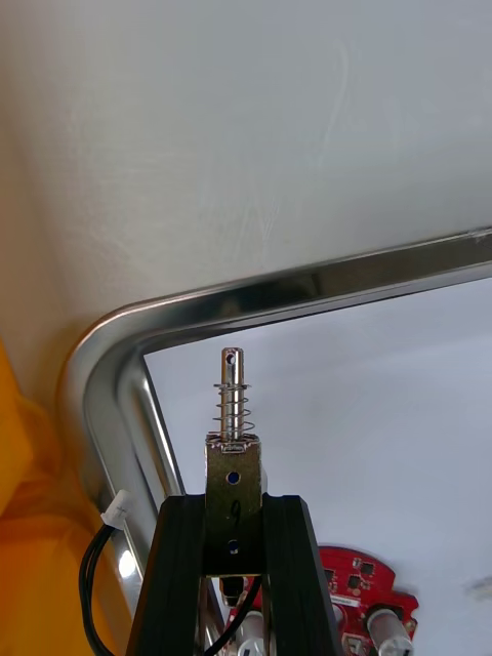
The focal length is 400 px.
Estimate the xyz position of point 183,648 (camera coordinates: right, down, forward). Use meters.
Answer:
(-0.008, 0.052, 0.063)

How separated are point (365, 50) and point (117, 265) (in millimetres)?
119

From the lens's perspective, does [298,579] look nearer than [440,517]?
Yes

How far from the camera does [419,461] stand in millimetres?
179

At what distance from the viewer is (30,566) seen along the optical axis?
0.163 meters

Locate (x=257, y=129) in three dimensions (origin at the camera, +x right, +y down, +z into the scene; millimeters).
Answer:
(8, -68, 146)

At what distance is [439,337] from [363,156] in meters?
0.079

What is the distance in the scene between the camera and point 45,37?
136 mm

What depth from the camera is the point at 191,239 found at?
0.507 feet

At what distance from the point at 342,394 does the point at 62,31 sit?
17.0 centimetres

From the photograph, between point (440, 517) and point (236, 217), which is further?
point (440, 517)

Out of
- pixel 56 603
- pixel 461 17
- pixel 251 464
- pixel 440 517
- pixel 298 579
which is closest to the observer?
pixel 298 579

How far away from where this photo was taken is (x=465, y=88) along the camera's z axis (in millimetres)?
144

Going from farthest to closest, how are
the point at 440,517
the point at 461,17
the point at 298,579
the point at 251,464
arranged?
1. the point at 440,517
2. the point at 461,17
3. the point at 251,464
4. the point at 298,579

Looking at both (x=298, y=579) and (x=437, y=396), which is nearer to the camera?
(x=298, y=579)

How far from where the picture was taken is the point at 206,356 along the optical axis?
164mm

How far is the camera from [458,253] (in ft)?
0.419

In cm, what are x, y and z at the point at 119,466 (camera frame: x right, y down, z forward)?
(-4.5, 5.7, 15.4)

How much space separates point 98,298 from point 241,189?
0.070m

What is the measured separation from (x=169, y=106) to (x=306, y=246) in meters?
0.071

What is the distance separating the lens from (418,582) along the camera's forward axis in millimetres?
195

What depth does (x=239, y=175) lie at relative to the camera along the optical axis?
0.150m

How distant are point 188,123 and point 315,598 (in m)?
0.144
